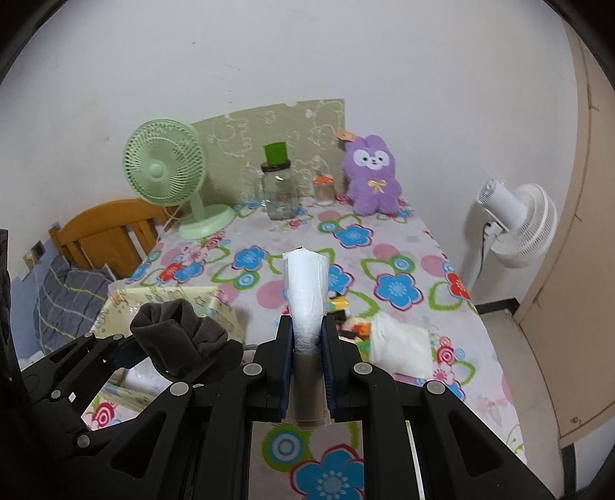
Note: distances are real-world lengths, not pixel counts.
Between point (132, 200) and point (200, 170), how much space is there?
43.1 cm

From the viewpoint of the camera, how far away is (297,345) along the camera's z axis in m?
0.107

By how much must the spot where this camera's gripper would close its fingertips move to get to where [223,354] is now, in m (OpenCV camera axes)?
(-0.045, 0.012, -0.014)

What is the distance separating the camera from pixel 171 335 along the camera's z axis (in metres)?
0.101

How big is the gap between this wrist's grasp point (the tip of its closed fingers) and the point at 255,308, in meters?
0.248

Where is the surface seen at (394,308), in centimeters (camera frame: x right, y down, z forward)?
(13.2, 6.6, 32.8)

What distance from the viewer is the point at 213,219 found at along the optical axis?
59.7 centimetres

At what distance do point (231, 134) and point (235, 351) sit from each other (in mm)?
631

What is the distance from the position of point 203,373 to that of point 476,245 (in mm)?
993

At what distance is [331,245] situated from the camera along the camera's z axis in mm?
470

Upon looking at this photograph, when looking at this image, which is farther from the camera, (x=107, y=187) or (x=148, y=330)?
(x=107, y=187)

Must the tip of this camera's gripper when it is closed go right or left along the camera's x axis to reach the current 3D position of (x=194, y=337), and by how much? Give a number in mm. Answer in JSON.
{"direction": "left", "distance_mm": 58}

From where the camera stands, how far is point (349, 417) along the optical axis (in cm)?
6.6

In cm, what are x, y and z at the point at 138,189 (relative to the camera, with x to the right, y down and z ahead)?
(-39.7, -17.7, 44.4)

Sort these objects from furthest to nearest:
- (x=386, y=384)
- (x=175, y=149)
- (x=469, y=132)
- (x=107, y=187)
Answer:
(x=107, y=187) > (x=469, y=132) > (x=175, y=149) > (x=386, y=384)

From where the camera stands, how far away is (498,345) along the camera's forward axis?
881 mm

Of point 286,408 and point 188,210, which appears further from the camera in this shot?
point 188,210

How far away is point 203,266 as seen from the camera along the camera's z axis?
466 mm

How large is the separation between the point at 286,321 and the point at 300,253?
4.0 cm

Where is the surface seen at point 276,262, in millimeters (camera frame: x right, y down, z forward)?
(-56, -2, 449)

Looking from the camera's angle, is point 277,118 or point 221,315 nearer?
point 221,315

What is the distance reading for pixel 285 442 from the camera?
199mm

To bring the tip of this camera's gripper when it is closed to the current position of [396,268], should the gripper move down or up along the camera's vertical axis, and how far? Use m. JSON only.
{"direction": "up", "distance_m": 0.028}

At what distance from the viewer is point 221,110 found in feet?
1.723

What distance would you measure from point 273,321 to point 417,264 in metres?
0.271

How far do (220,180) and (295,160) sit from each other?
236mm

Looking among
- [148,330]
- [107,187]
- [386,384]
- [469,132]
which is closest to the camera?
[386,384]
